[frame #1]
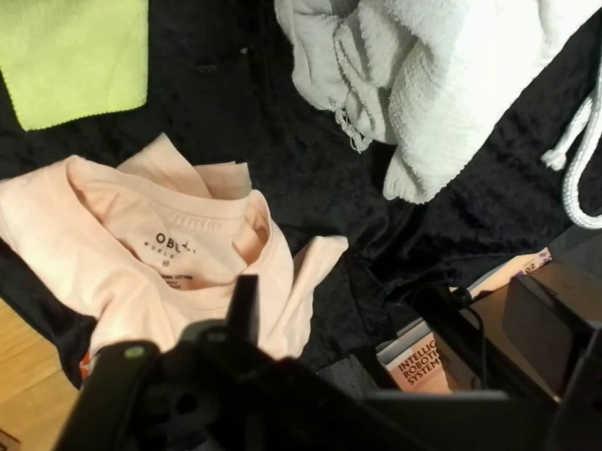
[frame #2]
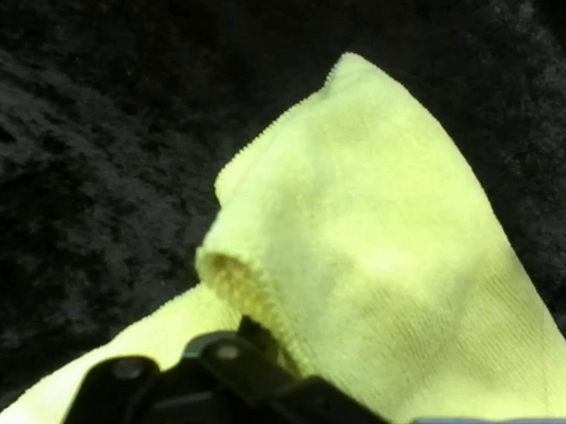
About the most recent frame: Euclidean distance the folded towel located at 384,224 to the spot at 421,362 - 4.3 centimeters
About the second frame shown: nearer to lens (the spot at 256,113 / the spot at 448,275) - the spot at 448,275
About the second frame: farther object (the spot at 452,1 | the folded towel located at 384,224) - the spot at 452,1
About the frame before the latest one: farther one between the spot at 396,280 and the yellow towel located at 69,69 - the spot at 396,280
